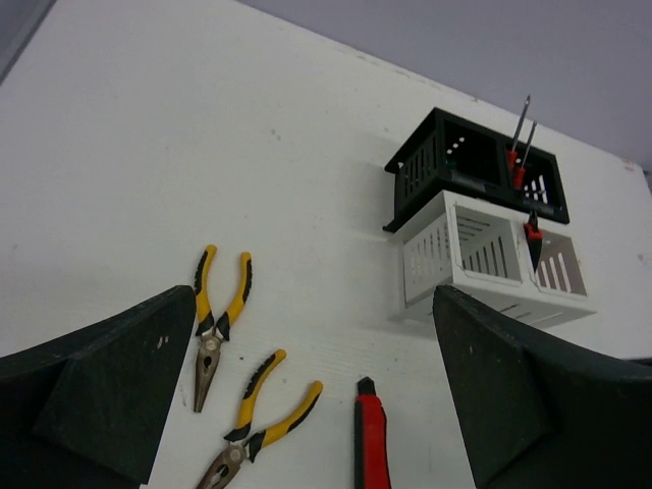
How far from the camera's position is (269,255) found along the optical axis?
0.46m

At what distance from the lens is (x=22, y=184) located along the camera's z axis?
39.2 cm

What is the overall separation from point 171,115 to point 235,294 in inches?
9.49

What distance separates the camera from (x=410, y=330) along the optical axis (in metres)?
0.48

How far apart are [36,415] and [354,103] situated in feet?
1.98

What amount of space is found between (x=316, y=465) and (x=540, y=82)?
2.314 ft

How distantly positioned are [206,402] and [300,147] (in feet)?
1.10

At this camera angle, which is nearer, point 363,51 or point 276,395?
point 276,395

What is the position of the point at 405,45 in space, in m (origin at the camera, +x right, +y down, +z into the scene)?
(0.128, -0.340, 0.657)

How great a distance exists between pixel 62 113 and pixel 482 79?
2.116ft

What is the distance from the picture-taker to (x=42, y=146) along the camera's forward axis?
0.41 m

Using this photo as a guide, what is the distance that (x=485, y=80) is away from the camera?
703mm

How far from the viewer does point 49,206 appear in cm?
39.2

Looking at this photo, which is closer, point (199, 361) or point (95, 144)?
point (199, 361)

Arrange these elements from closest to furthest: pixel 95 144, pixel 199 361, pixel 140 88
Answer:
pixel 199 361
pixel 95 144
pixel 140 88

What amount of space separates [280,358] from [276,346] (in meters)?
0.02

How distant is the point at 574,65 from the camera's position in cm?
65.9

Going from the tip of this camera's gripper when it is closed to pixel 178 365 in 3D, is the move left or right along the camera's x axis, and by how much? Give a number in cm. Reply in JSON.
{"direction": "left", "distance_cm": 4.5}

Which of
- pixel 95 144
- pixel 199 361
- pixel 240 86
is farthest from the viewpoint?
pixel 240 86

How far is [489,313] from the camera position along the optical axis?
0.11 metres

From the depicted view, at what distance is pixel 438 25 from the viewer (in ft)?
2.04

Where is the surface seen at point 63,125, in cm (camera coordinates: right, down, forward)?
(-29.1, -13.6, 43.1)

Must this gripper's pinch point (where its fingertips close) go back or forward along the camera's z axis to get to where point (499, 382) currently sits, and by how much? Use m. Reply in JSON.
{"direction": "back", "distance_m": 0.056}

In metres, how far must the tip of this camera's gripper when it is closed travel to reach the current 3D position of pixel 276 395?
0.28

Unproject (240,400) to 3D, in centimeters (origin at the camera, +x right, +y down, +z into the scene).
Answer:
(-8.4, 14.5, 38.0)

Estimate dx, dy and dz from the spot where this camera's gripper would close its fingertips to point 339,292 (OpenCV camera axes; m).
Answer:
(0.019, 0.034, 0.317)

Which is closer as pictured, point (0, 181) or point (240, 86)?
point (0, 181)
